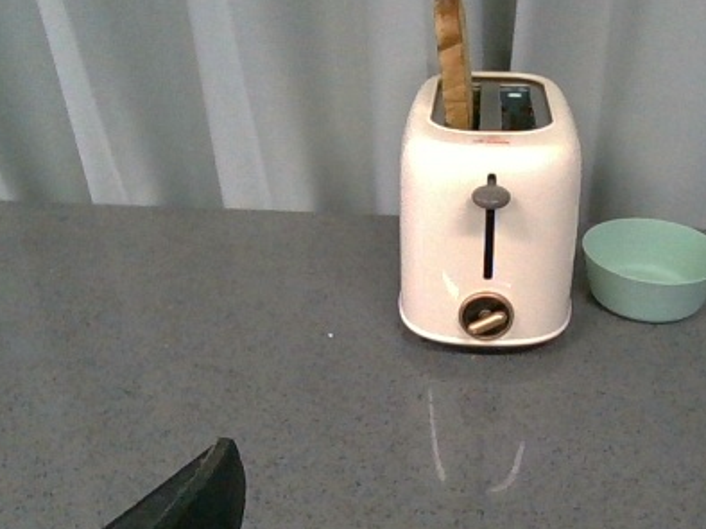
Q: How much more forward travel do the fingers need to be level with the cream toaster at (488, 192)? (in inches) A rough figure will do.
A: 14
